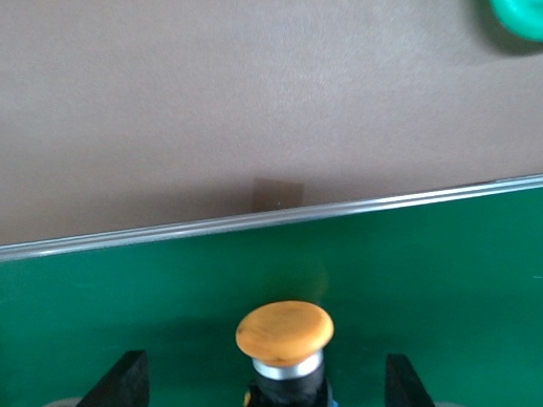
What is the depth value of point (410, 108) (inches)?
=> ~8.9 in
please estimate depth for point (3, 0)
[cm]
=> ~24.0 cm
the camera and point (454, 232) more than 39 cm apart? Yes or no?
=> no
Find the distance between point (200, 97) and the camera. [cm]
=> ~23.7 cm
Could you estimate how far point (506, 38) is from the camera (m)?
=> ~0.212 m
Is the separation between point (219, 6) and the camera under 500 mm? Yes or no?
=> yes
